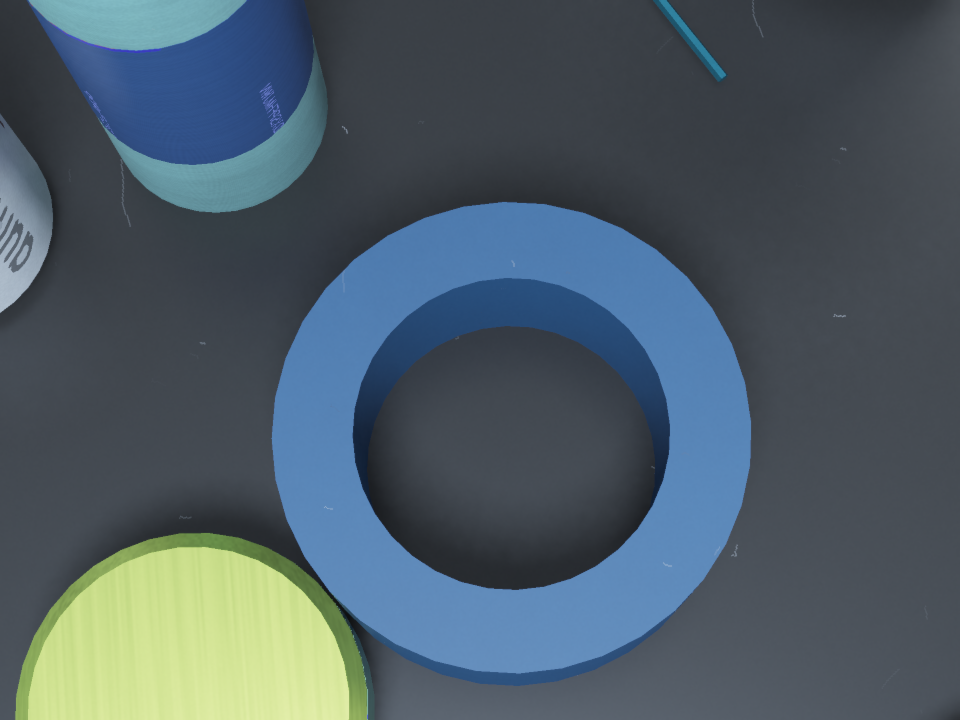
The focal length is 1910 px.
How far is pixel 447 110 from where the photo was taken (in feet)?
1.730

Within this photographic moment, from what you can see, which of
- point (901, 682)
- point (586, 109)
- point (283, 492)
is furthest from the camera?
point (586, 109)

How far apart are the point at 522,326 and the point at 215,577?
0.358 ft

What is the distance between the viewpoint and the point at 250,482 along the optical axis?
50.4 cm

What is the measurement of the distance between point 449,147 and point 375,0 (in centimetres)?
4.8

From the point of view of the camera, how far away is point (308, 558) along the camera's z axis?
1.481 feet

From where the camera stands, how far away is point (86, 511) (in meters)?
0.503

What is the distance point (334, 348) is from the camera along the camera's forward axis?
0.463 metres

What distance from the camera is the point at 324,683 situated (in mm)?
458

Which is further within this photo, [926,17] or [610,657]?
[926,17]

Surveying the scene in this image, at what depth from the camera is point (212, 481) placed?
505mm

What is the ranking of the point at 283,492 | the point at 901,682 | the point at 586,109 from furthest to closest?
1. the point at 586,109
2. the point at 901,682
3. the point at 283,492

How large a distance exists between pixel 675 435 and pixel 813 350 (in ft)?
0.234

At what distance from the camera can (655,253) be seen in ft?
1.532

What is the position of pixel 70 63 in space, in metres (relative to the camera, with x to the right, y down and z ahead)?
(-0.094, -0.068, 0.438)

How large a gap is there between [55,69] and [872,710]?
0.919 ft

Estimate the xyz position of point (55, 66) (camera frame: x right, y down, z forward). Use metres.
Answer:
(-0.118, -0.082, 0.532)

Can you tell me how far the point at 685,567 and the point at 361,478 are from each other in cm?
8.3

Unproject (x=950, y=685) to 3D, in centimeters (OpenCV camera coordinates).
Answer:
(12.0, 8.3, 49.0)

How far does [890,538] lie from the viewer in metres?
0.499

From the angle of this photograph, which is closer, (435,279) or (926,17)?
(435,279)
